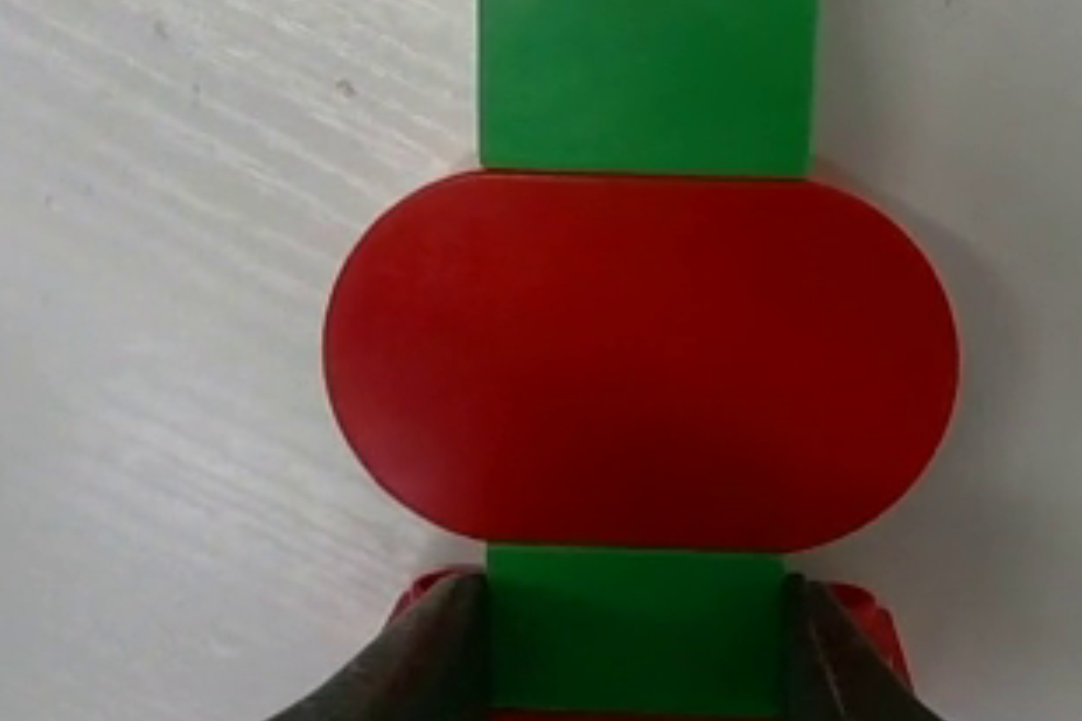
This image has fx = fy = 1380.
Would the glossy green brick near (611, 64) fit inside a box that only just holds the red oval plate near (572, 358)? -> yes
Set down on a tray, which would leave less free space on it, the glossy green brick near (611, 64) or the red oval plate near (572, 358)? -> the red oval plate
